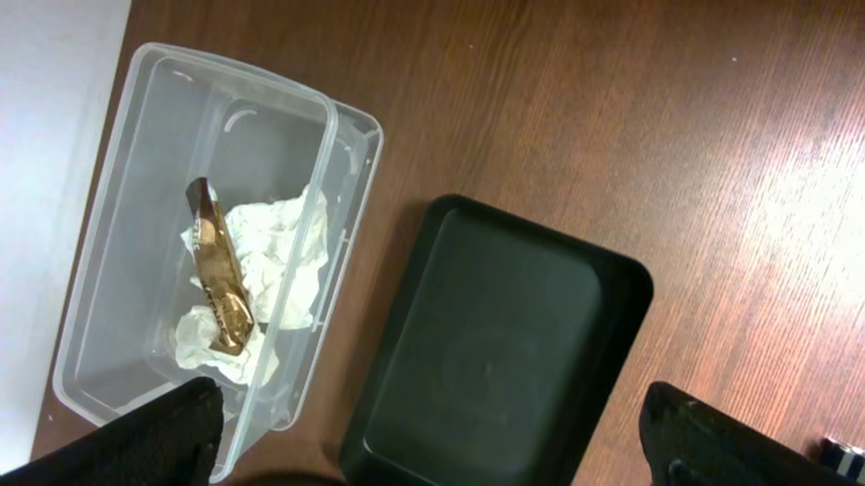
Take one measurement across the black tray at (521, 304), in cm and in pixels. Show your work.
True size ≈ 20.0 cm
Edge pixels: (384, 332), (601, 410)
Size in pixels = √((601 − 384)² + (410 − 332)²) = 231 px
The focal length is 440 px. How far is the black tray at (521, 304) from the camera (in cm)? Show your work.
Depth = focal length × true size ÷ size in pixels = 440 × 20.0 ÷ 231 = 38.1 cm
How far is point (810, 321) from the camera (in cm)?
33.8
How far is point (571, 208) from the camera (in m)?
0.38
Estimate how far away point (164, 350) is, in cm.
46.7
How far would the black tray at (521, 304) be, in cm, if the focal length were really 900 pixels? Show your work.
Depth = focal length × true size ÷ size in pixels = 900 × 20.0 ÷ 231 = 77.9 cm
